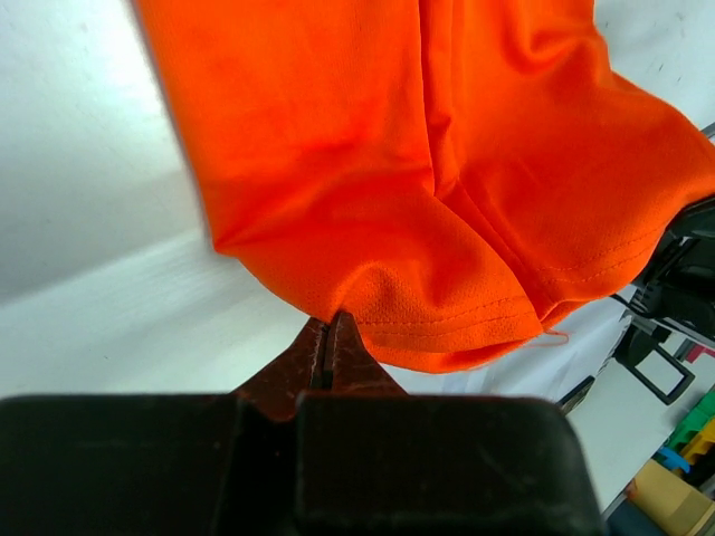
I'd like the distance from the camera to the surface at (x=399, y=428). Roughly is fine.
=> 3 cm
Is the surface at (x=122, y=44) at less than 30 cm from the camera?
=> yes
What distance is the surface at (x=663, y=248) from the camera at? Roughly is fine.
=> 40 cm
